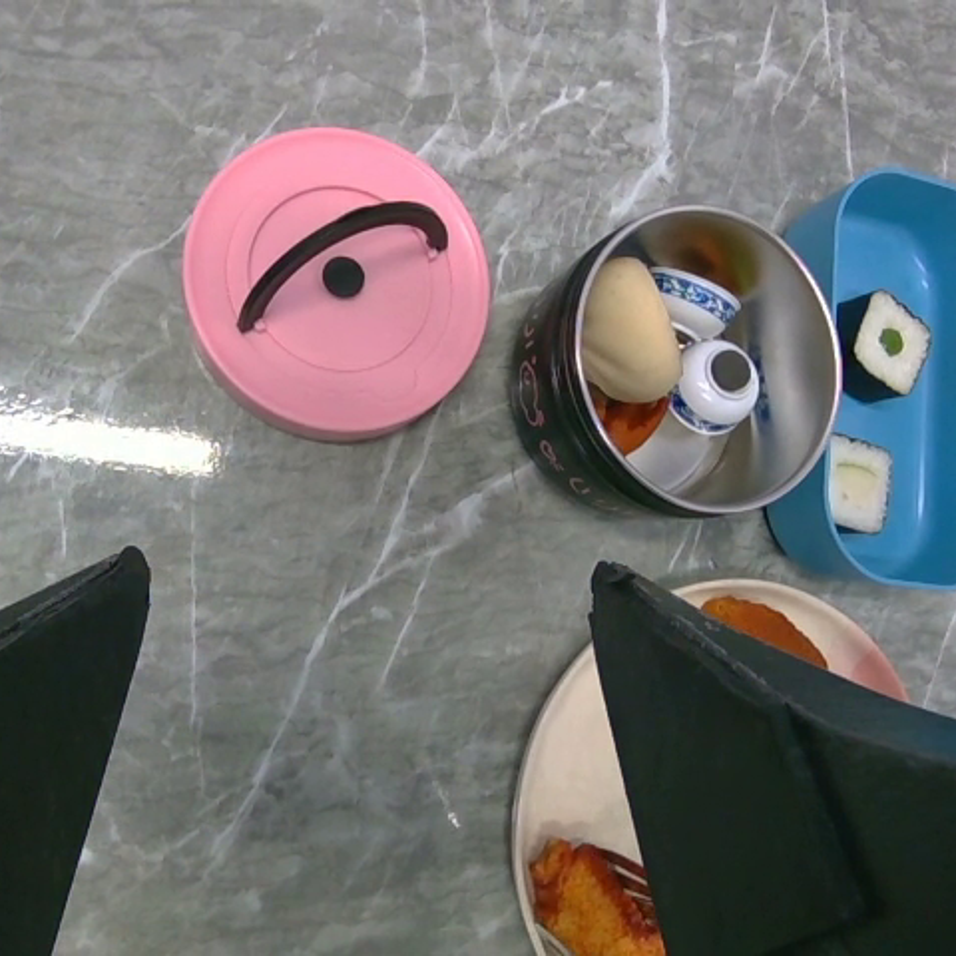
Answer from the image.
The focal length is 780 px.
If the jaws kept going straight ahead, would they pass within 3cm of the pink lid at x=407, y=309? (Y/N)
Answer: N
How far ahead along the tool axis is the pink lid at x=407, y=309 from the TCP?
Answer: The pink lid at x=407, y=309 is 17.0cm ahead.
